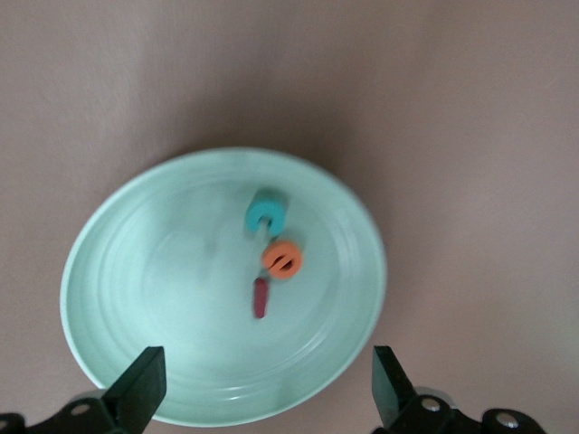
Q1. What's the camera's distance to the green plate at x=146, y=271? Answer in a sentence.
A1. In camera coordinates, the green plate at x=146, y=271 has a depth of 8.7 inches.

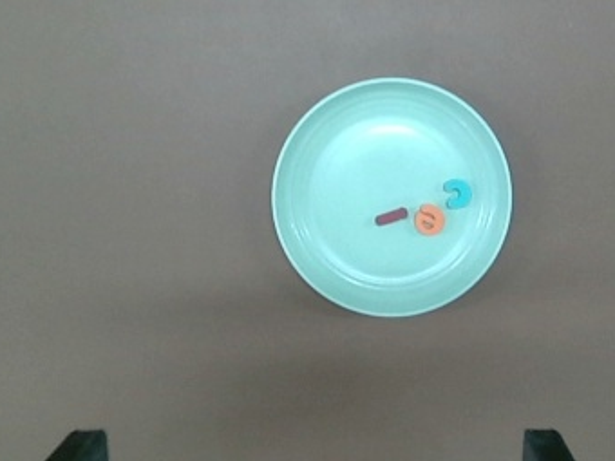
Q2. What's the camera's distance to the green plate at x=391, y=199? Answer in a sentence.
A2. In camera coordinates, the green plate at x=391, y=199 has a depth of 23.5 inches.

